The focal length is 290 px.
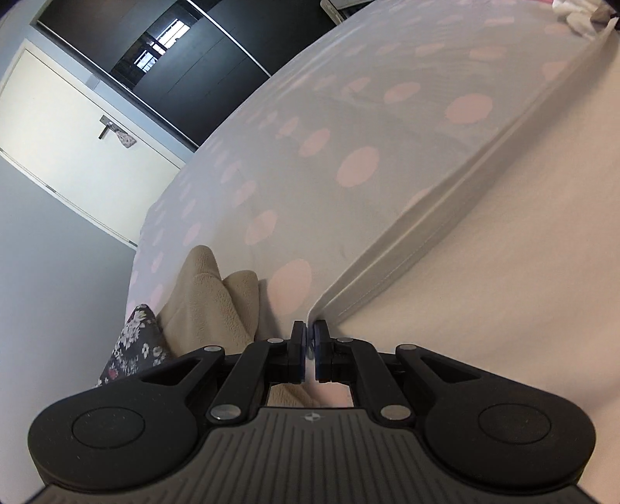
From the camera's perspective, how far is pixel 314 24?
1474 millimetres

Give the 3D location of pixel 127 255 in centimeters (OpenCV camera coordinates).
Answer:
(-145.8, -2.5, 193.0)

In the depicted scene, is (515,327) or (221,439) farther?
(515,327)

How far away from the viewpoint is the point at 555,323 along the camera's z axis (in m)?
0.146

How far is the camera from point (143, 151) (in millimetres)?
1575

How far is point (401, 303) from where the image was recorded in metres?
0.235

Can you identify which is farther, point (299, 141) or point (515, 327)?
point (299, 141)

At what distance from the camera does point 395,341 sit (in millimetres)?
220

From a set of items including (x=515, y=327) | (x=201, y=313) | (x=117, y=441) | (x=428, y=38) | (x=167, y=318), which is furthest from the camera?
(x=428, y=38)

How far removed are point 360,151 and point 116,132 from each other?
174.1 centimetres

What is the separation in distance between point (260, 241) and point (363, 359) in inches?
13.69

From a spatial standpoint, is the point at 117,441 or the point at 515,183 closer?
the point at 117,441

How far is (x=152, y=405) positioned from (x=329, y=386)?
0.200 meters

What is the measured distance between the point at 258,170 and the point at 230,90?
4.718 ft

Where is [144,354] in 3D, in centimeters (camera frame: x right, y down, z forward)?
(-18.2, 10.3, 26.0)

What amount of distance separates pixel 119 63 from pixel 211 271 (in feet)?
6.231

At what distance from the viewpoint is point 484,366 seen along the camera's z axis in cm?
16.7

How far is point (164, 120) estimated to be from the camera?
152.6 cm

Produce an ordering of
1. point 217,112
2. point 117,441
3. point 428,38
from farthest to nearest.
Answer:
1. point 217,112
2. point 428,38
3. point 117,441

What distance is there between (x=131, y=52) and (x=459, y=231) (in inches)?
80.51

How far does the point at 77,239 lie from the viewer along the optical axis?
60.24 inches

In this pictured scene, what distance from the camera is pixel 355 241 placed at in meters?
0.307

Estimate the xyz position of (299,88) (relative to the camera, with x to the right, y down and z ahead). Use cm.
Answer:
(-3.8, -45.9, 68.7)
